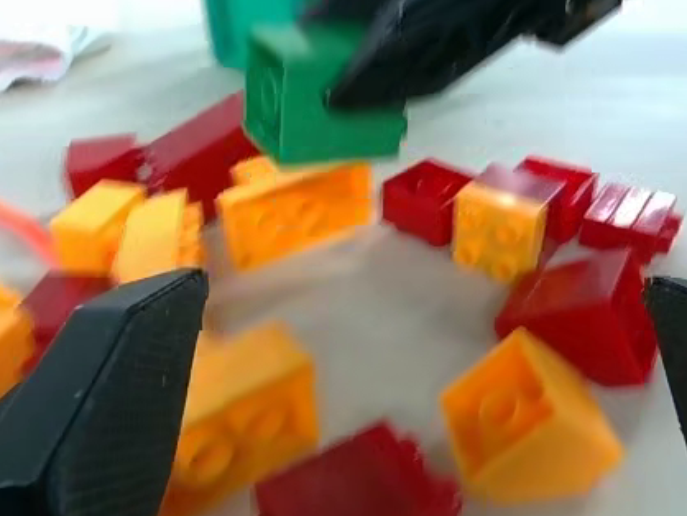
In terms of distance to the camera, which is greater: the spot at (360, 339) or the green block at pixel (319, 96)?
The spot at (360, 339).
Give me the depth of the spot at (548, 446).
About 14.8 cm.
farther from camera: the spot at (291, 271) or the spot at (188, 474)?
The spot at (291, 271).
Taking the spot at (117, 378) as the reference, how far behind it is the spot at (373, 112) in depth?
About 11.2 cm.
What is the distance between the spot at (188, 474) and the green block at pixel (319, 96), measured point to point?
About 10.2 cm.
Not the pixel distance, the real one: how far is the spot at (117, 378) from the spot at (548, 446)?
About 11.0 cm.
